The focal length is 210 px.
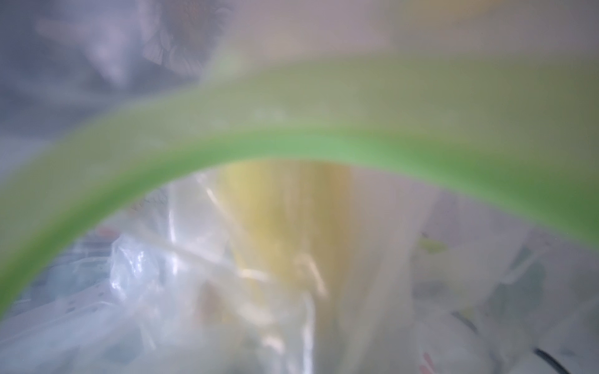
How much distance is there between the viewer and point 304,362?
0.15 metres

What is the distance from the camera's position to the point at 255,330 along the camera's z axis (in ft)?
0.44

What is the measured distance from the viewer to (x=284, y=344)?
4.85 inches
